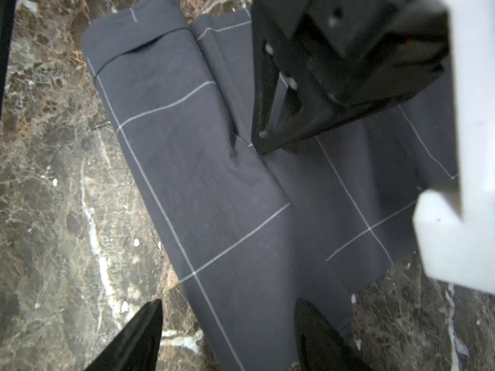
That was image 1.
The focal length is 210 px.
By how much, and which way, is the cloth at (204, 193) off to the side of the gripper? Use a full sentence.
Seen from the wrist camera, the cloth at (204, 193) is offset from the fingertips by 0.6 inches left.
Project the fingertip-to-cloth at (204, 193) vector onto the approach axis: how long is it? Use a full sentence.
The along-axis distance from the fingertips to the cloth at (204, 193) works out to 2.2 inches.
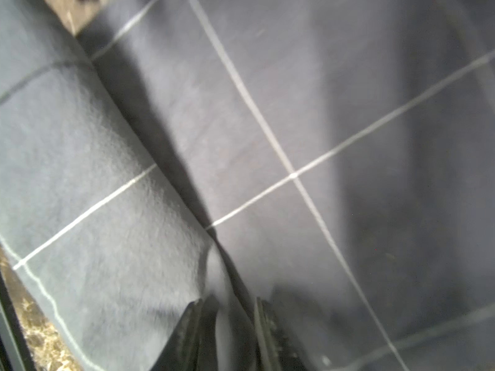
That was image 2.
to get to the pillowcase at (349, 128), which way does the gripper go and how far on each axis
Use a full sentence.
Reaching the pillowcase at (349, 128) means the fingers travel 2.1 inches right, 2.7 inches up and 1.2 inches forward.
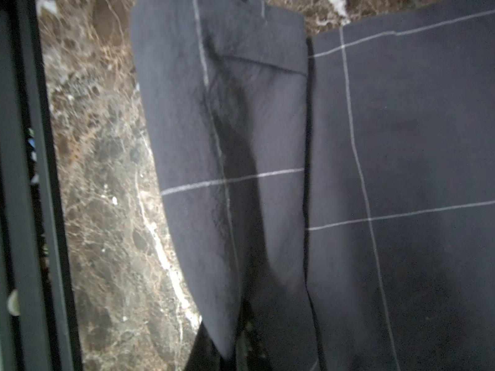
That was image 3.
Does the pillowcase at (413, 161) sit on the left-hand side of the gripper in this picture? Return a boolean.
False
